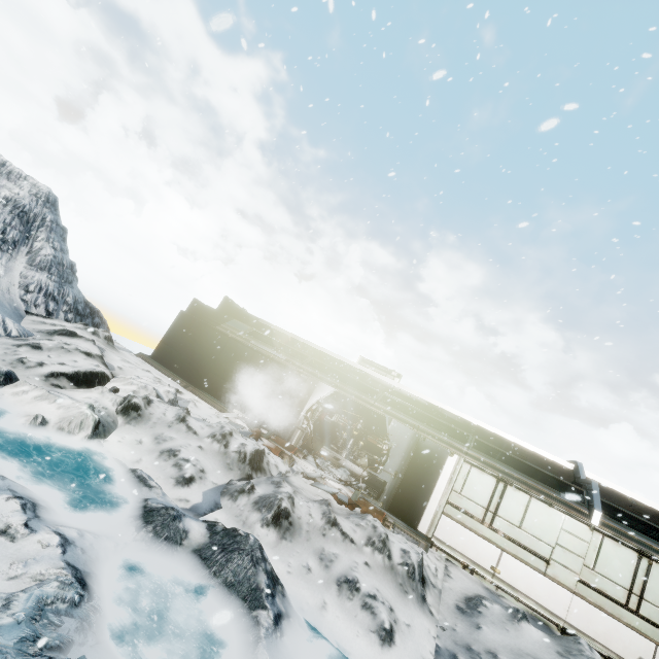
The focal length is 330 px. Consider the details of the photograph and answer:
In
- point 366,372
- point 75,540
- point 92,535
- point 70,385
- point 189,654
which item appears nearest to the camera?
point 189,654

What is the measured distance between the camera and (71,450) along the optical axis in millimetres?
7000

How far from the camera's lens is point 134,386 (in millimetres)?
9789

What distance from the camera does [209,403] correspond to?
1345cm

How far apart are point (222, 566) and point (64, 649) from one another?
243 cm

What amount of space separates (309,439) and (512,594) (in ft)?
38.3

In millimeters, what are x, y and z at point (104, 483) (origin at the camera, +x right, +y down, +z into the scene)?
(-4462, 3053, 6535)

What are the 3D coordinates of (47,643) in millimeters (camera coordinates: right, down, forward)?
(-2638, 2936, 3086)

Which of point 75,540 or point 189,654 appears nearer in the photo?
point 189,654

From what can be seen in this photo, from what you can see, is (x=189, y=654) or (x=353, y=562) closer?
(x=189, y=654)

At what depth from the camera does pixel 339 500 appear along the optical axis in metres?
9.95

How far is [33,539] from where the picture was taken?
159 inches

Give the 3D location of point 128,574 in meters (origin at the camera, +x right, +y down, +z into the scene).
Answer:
(-2.88, 3.50, 4.71)

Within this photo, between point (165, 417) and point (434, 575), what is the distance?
8297 millimetres

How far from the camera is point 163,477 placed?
721 cm

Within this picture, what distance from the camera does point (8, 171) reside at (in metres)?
14.0

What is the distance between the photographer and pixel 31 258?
13.5m

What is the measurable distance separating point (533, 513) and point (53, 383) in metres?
13.8

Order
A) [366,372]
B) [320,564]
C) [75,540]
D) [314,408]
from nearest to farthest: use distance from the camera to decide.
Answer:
1. [75,540]
2. [320,564]
3. [314,408]
4. [366,372]

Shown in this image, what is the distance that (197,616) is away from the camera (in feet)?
15.4

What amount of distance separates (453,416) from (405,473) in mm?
3883

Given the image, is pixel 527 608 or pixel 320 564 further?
pixel 527 608

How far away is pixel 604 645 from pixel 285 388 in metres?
11.7
